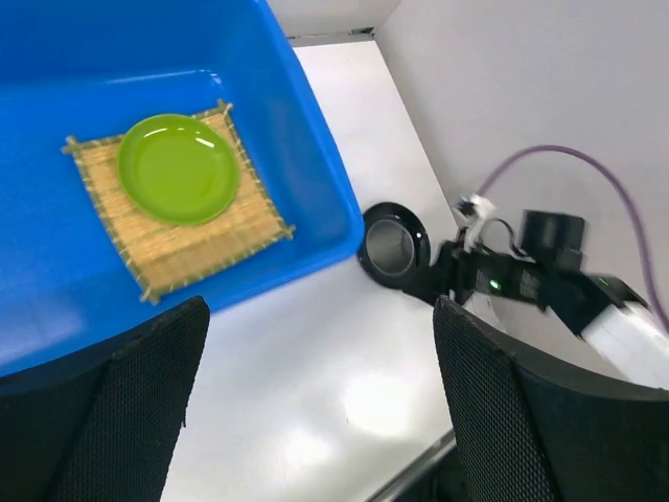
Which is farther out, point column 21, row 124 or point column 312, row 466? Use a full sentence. Measured from the camera, the farther of point column 21, row 124 and point column 312, row 466 is point column 312, row 466.
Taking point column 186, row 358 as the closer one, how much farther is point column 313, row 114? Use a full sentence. Relative to point column 186, row 358, point column 313, row 114 is further back by 0.380 m.
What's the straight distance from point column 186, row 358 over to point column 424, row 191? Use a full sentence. Measured in 3D, the distance from point column 186, row 358 to point column 424, row 191 is 0.692 m.
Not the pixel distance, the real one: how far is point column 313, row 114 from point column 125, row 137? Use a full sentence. As the crow flies, point column 313, row 114 to point column 125, row 137 is 0.237 m.
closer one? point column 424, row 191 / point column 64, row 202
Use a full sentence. Point column 424, row 191 and point column 64, row 202 differ in depth, and the closer of them is point column 64, row 202.
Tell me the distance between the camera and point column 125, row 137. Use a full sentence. The distance from the camera to point column 125, row 137 is 0.512 m.
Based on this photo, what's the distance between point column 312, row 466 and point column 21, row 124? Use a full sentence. Point column 21, row 124 lies at a distance from point column 312, row 466 of about 0.566 m.
